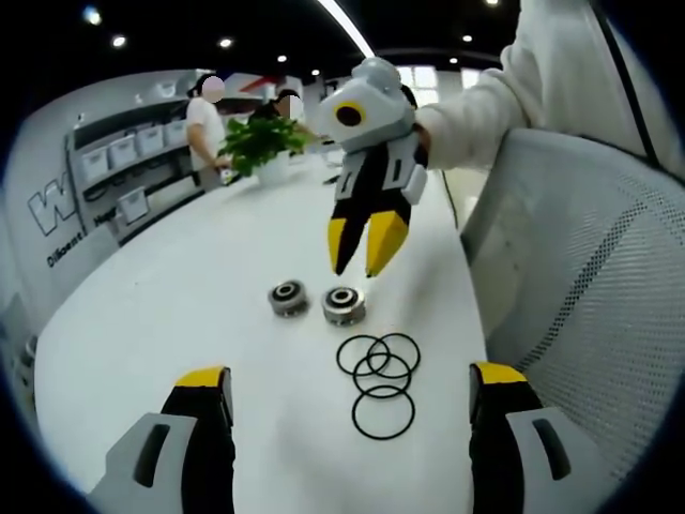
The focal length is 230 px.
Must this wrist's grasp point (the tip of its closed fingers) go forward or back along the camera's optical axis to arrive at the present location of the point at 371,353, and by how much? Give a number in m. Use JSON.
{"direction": "forward", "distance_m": 0.062}

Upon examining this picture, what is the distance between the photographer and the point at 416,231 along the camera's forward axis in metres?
0.348

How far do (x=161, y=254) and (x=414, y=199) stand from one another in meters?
0.582

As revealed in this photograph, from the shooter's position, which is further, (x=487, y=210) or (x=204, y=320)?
(x=487, y=210)

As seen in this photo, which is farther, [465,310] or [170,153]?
[170,153]

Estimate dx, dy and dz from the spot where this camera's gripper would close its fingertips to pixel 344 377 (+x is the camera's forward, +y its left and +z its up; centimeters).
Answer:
(4.6, 0.6, -3.1)

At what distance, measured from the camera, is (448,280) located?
242mm

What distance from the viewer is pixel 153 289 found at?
296 millimetres

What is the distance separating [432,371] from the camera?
154 mm

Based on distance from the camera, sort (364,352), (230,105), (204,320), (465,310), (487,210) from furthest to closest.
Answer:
(230,105) → (487,210) → (204,320) → (465,310) → (364,352)

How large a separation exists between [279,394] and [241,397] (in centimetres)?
3.5

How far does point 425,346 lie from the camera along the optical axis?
17.5 centimetres

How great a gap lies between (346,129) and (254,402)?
247 mm

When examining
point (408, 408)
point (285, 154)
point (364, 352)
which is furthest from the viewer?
point (285, 154)

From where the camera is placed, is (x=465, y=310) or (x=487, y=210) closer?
(x=465, y=310)

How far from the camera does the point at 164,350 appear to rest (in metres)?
0.185

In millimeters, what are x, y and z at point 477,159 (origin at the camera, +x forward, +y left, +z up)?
(261, -186, 147)

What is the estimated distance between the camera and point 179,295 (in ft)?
0.906

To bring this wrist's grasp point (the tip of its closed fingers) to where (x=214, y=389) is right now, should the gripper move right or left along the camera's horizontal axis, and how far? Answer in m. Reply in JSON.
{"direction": "left", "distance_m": 0.061}

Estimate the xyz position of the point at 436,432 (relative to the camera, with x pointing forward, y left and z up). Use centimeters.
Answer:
(11.2, -6.0, -11.4)

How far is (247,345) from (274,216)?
1.179 feet

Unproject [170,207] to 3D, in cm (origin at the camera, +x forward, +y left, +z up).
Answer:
(177.4, 182.8, 57.0)

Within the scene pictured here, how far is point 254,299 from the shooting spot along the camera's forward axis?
0.253 meters

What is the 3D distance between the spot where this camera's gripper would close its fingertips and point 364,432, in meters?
0.056

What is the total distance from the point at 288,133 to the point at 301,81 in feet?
15.980

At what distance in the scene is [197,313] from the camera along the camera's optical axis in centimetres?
23.9

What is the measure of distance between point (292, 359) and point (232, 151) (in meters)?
0.786
